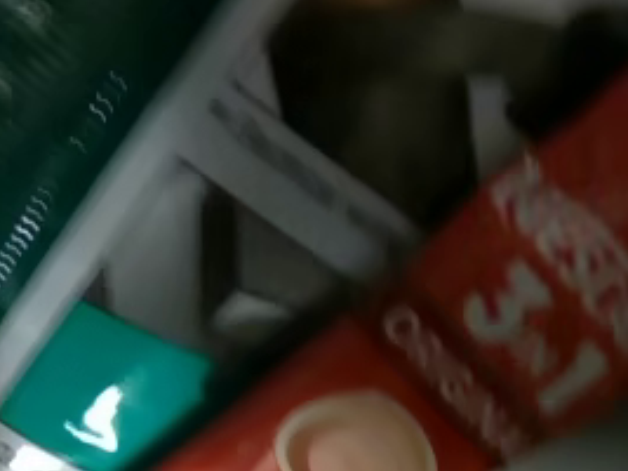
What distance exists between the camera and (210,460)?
0.281 feet

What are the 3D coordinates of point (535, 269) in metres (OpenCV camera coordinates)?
(0.022, 0.004, 0.083)

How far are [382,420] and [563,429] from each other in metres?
0.020

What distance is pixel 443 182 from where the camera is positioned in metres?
0.085

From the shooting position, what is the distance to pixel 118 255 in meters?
0.081

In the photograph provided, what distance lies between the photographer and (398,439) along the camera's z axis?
8.5 centimetres

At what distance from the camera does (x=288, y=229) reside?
3.29 inches

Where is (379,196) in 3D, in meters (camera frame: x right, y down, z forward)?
(0.006, -0.004, 0.084)

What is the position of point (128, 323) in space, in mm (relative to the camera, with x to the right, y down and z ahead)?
(-21, 10, 84)

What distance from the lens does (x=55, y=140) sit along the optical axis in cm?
7.7

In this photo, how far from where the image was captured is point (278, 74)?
7.9 centimetres

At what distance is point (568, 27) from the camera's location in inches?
3.31

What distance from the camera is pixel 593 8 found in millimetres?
84

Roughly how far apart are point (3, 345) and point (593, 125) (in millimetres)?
66

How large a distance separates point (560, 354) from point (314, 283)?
26 mm

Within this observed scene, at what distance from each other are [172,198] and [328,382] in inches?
1.02

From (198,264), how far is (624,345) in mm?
46
